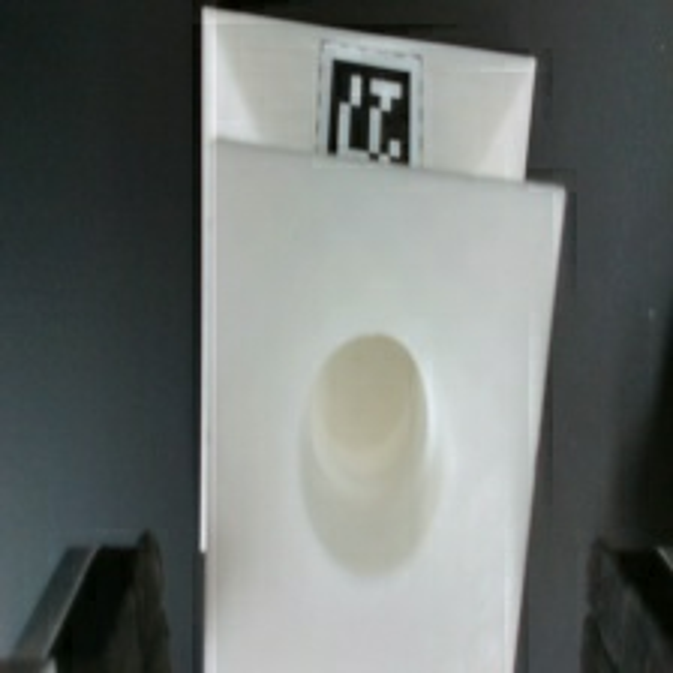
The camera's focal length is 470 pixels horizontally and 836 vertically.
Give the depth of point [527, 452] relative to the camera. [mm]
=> 84 mm
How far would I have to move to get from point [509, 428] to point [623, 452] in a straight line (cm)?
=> 9.1 cm
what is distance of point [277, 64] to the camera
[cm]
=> 12.8 cm
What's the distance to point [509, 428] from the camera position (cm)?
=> 8.3 cm
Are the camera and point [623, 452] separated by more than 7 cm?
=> yes
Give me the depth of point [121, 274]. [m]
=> 0.141 m
